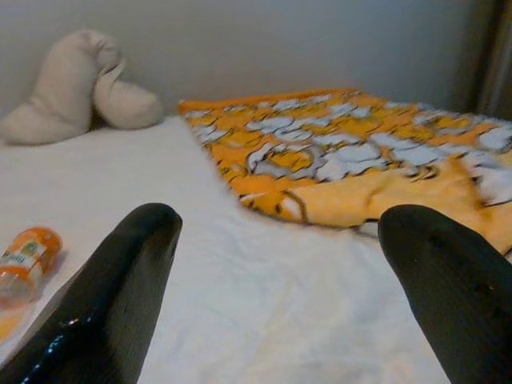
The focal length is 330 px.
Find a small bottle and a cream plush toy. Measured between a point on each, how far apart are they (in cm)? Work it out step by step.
Small bottle: at (29, 258), depth ~ 39.5 cm
Cream plush toy: at (82, 70), depth ~ 98.3 cm
Difference across the image ~ 50.9 cm
Depth difference = 98.3 - 39.5 = 58.8 cm
Straight-line distance = sqrt(difference across the image**2 + depth difference**2) = sqrt(50.9**2 + 58.8**2) = 77.8 cm
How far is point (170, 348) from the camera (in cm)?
30.8
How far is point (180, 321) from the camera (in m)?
0.34
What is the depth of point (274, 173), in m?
0.63
